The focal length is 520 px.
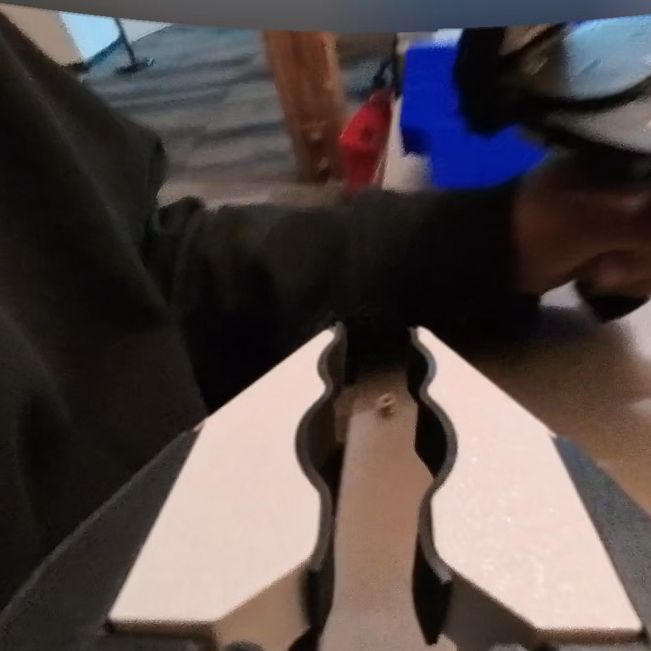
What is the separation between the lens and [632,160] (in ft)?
0.527

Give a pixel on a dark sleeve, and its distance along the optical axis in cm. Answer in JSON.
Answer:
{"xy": [295, 254], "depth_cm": 28.3}

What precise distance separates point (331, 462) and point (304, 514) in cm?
18.4

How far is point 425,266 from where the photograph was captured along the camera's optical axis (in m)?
0.255

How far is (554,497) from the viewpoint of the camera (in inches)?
2.96

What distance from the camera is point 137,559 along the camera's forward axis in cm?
7.1

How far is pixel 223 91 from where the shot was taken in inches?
116.11

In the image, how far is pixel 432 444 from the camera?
0.329 ft

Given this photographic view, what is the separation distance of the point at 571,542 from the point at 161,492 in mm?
62

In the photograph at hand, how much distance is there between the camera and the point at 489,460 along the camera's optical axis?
0.275 feet

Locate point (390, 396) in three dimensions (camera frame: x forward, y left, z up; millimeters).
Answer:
(260, -35, -38)

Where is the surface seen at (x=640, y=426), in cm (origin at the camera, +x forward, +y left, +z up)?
(21.6, -14.2, -4.6)

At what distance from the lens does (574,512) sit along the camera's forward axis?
7.2 cm
